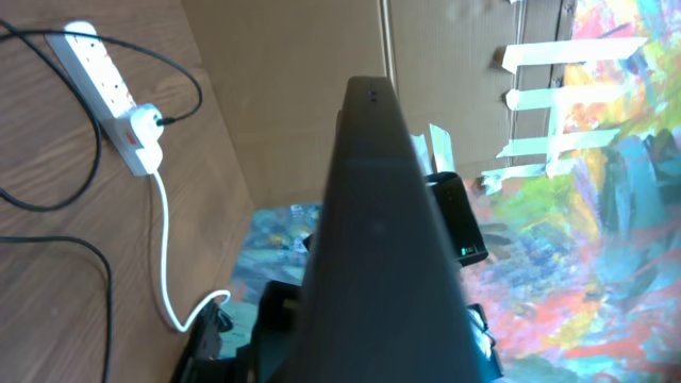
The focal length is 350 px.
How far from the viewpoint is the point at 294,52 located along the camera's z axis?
32.01 inches

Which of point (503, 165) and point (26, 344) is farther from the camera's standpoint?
point (503, 165)

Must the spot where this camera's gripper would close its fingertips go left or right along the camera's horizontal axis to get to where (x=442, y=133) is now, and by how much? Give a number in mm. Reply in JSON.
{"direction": "right", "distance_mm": 271}

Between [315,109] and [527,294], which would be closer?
[315,109]

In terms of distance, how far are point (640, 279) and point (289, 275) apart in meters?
1.25

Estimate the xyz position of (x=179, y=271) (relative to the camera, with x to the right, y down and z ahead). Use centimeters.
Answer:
(-27.5, 13.5, 58.5)

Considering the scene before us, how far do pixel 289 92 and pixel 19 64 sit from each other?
0.56m

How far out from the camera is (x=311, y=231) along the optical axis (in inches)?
43.32

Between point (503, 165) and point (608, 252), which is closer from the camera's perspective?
point (503, 165)

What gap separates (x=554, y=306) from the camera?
1.32 meters

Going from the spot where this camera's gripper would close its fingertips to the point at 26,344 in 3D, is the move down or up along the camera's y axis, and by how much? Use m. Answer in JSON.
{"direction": "down", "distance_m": 0.109}

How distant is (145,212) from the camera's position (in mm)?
522

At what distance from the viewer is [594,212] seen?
108.1 centimetres

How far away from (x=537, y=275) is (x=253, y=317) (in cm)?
102.1

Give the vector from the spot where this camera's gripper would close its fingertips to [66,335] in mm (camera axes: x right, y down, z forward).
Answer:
(-289, 118, 266)

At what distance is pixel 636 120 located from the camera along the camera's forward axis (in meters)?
0.93

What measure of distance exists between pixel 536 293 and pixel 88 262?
54.40 inches

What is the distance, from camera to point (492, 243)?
1.14 meters

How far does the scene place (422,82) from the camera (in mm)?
853

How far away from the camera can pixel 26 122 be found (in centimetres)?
35.4

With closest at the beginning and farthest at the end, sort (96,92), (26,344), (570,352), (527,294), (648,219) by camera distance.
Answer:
1. (26,344)
2. (96,92)
3. (648,219)
4. (527,294)
5. (570,352)

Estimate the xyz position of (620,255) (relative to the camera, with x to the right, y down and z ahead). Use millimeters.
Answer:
(962, 219, 1177)

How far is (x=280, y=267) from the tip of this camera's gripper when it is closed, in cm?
112.4

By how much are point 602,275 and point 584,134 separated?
599 mm

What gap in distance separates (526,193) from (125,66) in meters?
1.05

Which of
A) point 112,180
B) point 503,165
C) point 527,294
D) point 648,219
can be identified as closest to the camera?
point 112,180

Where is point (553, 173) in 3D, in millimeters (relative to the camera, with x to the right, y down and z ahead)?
(622, -53, 1006)
